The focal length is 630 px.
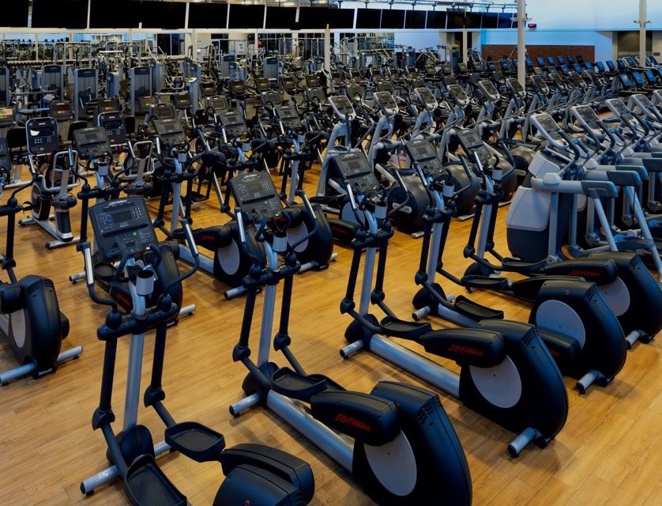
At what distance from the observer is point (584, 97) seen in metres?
10.2

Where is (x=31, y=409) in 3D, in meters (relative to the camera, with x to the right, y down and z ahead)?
(-1.56, 0.81, 3.28)

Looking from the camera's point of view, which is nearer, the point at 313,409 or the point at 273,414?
the point at 313,409

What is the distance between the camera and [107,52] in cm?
1402

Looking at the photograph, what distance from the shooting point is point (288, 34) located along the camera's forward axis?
19406 millimetres

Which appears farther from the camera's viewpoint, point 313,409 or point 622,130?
point 622,130

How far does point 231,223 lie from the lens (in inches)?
190

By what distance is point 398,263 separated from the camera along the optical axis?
17.4ft

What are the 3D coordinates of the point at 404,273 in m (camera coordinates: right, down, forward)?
(0.60, 0.17, 5.07)

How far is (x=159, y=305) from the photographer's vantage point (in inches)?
103

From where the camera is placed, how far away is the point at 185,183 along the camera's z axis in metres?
8.09

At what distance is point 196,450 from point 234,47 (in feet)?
56.4

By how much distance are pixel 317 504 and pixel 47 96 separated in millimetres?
9523

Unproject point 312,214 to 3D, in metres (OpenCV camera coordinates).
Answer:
(-0.11, -0.22, 3.66)

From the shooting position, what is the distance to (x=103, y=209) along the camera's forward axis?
128 inches

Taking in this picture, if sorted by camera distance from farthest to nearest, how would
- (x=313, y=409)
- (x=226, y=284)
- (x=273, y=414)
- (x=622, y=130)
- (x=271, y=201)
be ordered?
(x=622, y=130)
(x=226, y=284)
(x=271, y=201)
(x=273, y=414)
(x=313, y=409)

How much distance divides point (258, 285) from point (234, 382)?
2.47 feet

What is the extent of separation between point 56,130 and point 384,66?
36.6 feet

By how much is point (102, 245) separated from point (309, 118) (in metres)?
4.54

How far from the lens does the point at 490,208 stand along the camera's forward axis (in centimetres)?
465

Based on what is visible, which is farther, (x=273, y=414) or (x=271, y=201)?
(x=271, y=201)

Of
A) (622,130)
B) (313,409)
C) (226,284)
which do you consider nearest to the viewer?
(313,409)

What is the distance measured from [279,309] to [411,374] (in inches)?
47.8
